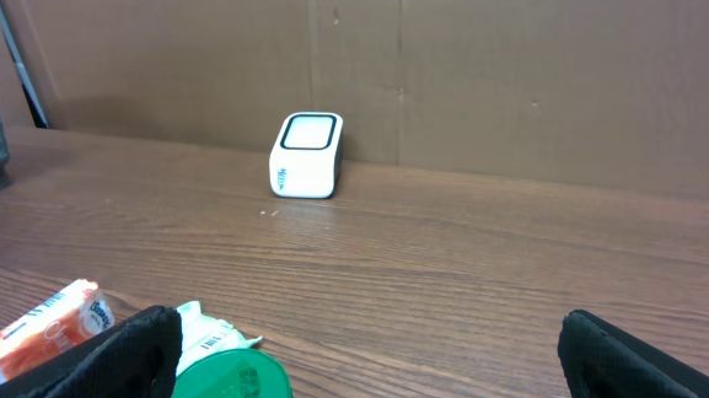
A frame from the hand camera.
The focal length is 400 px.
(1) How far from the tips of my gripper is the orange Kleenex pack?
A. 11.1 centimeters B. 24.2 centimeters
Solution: B. 24.2 centimeters
